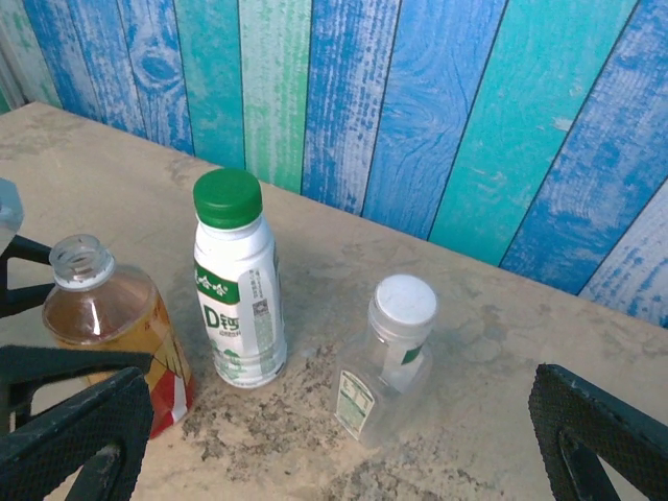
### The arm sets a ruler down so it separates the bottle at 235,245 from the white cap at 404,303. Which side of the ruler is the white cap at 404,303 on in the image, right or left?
right

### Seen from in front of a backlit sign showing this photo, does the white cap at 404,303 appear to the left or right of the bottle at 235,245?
right

